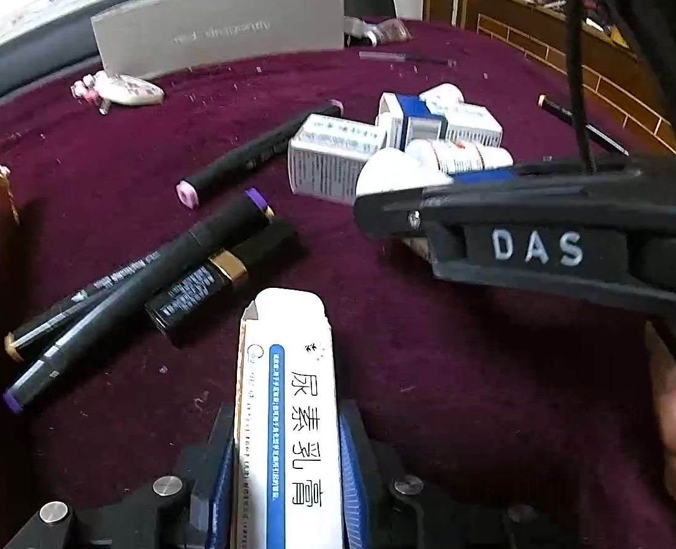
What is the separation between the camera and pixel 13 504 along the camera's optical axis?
8.7 cm

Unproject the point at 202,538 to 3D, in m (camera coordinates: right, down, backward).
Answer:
(-0.026, 0.052, -0.059)

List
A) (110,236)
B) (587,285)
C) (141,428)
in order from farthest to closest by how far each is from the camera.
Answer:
(110,236) > (141,428) > (587,285)

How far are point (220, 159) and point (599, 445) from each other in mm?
246

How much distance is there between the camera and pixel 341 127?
0.20 meters

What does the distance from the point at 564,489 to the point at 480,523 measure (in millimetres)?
77

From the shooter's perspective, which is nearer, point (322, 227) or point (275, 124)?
point (322, 227)

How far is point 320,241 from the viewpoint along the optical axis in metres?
0.19

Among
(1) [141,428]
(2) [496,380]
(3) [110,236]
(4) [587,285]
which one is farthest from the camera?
(3) [110,236]

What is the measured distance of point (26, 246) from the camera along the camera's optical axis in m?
0.18

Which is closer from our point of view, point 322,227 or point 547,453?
point 547,453

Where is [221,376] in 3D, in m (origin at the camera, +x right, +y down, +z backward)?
(-0.044, 0.039, -0.136)

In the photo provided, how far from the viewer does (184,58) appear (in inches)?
14.24

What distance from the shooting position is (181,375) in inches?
5.33

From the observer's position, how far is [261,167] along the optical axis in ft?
0.76

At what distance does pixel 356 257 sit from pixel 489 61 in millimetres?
447

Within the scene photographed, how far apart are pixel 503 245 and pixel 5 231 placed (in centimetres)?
26.2

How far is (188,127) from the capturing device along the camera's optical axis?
27.5 centimetres

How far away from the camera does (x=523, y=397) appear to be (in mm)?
136

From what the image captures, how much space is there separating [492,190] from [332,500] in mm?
86

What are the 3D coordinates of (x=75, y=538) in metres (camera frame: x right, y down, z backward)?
(-0.052, 0.053, -0.049)

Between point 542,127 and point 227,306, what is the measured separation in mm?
338

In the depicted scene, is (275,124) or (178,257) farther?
(275,124)
